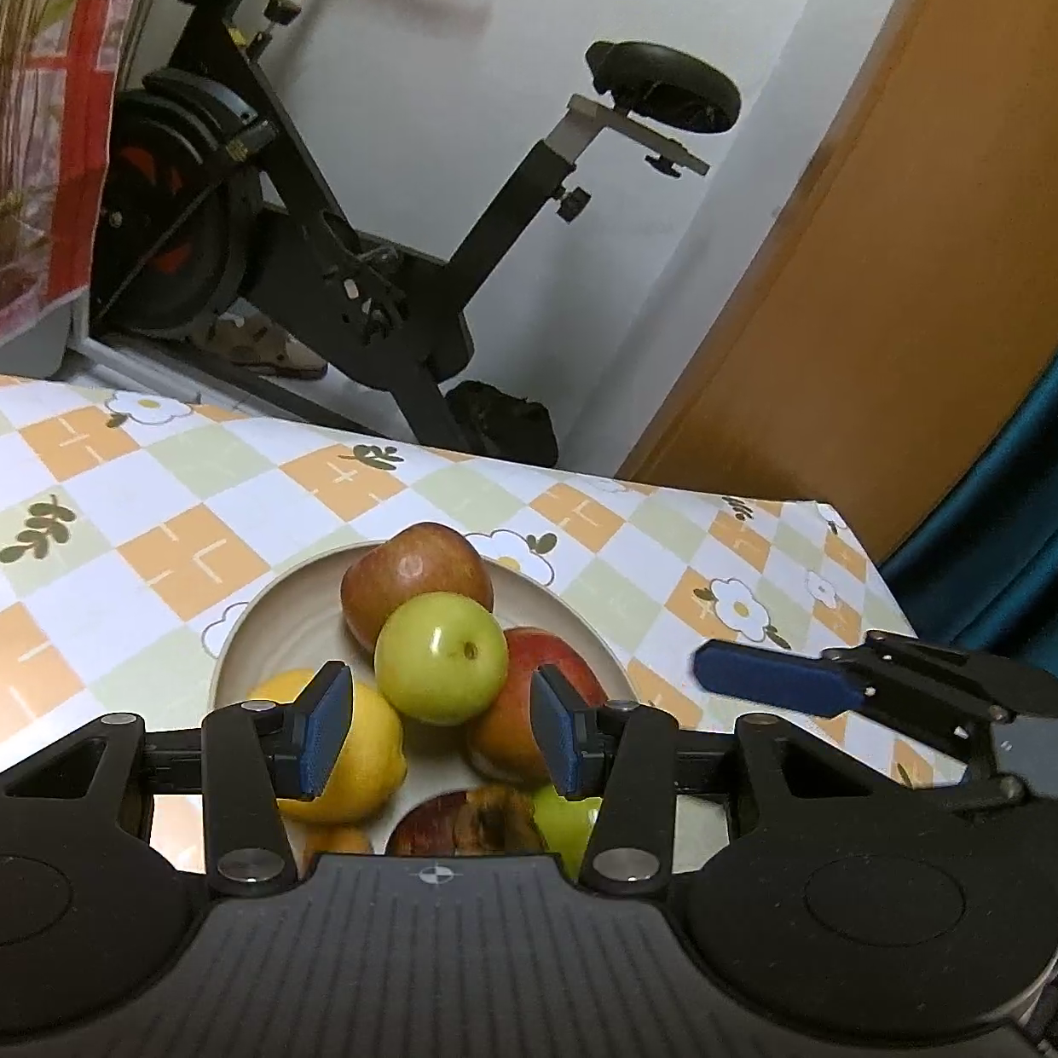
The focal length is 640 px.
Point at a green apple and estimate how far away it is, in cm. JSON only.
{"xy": [442, 648], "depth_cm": 20.8}
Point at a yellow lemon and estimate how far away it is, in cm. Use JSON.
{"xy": [372, 767], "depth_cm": 19.8}
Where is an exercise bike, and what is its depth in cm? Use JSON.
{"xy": [187, 239], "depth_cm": 91.7}
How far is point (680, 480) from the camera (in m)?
0.618
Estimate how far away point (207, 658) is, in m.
0.257
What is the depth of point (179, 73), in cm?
74.3
